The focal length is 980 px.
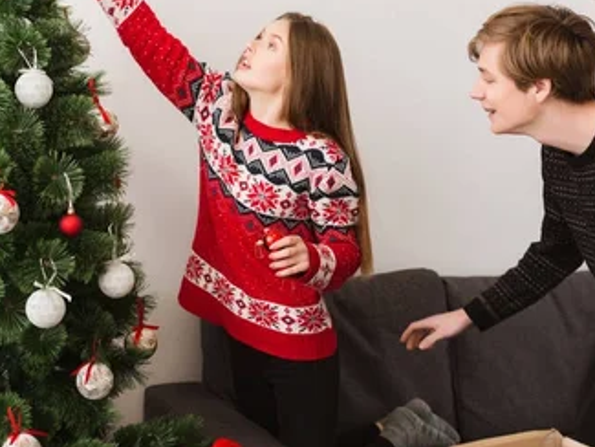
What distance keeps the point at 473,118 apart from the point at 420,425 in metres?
1.00

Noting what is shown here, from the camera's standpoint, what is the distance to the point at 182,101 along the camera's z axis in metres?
2.20

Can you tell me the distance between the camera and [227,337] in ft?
7.69

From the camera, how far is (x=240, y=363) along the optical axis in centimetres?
229

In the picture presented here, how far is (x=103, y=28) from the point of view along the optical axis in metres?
2.39

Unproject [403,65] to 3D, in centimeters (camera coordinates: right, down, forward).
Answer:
(31, -47, 287)

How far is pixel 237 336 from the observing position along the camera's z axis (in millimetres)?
2191

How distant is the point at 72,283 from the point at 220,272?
445mm

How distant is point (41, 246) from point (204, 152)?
57 cm

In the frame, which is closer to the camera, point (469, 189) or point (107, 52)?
point (107, 52)

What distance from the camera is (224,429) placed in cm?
215

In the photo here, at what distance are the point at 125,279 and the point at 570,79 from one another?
2.89 feet

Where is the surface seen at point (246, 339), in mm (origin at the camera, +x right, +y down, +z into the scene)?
(-114, 256, 2170)

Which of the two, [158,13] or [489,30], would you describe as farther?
[158,13]

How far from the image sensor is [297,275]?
1.98 m

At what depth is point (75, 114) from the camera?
5.76 ft

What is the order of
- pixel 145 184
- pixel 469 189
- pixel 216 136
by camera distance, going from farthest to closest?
1. pixel 469 189
2. pixel 145 184
3. pixel 216 136

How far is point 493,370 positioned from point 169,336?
2.98 ft

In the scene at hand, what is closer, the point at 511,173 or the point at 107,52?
the point at 107,52

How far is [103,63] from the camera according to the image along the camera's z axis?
2.42 meters

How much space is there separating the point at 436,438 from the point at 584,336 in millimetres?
658

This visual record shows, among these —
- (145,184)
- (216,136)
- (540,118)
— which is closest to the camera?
(540,118)

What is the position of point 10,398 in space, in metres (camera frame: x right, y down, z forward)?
(-0.51, 0.31, 1.73)
